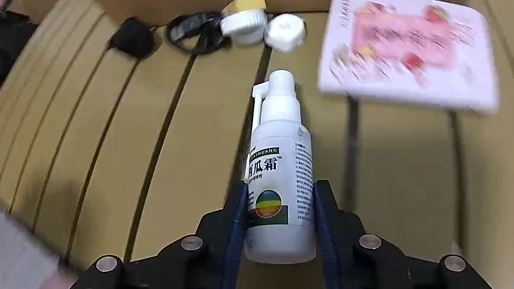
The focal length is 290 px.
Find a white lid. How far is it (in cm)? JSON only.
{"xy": [285, 30], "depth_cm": 18.4}
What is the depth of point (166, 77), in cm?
19.9
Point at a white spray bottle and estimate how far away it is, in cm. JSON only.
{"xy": [280, 166], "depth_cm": 10.5}
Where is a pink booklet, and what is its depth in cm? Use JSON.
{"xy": [408, 50], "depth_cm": 14.5}
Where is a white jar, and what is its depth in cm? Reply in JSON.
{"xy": [242, 24], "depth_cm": 17.5}
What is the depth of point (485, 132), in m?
0.129
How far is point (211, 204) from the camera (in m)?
0.142
